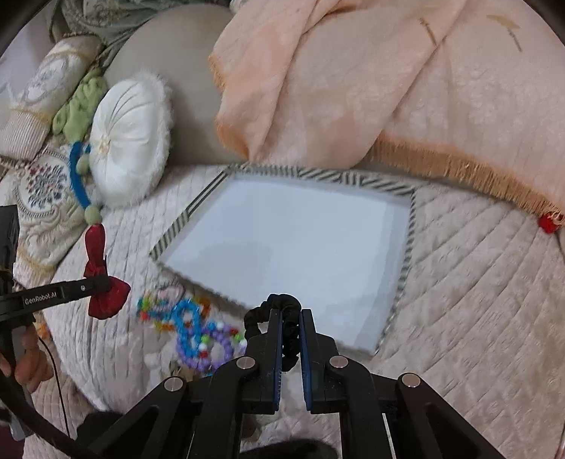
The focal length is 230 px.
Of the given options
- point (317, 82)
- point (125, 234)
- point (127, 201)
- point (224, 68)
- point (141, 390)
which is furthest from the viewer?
point (127, 201)

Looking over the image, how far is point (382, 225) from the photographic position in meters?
0.289

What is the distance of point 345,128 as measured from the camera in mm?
329

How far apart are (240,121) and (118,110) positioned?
34.2cm

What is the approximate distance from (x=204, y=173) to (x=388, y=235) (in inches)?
17.47

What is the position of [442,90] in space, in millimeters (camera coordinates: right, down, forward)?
(215, -201, 223)

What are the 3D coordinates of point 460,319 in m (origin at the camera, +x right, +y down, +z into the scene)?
(0.189, 0.088, 0.179)

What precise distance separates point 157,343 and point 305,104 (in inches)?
16.58

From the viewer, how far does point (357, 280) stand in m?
0.244

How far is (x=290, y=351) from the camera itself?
0.112 meters

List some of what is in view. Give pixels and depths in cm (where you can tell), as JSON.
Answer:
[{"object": "black scrunchie", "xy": [283, 305]}, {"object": "white floor", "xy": [358, 260], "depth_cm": 26.2}, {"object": "round white cushion", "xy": [128, 144], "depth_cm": 44.0}, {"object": "peach fringed blanket", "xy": [359, 84], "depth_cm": 27.9}]

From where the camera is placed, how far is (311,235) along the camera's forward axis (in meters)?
0.304

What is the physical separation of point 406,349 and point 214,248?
0.281 m

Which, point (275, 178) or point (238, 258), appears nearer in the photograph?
point (238, 258)

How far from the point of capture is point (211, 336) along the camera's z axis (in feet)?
0.756

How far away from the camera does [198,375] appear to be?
0.652 ft

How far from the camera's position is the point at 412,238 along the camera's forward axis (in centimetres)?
22.4

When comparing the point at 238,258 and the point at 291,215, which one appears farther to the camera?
the point at 291,215
